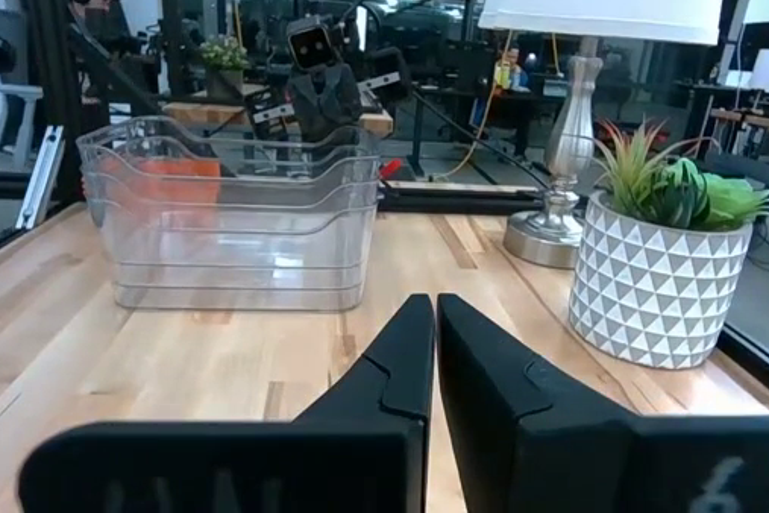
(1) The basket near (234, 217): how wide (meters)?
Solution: 0.236m
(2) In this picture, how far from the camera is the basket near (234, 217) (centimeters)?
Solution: 42.5cm
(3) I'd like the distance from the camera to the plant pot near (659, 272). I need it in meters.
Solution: 0.393m
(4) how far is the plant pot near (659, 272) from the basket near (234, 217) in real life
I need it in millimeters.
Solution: 353mm
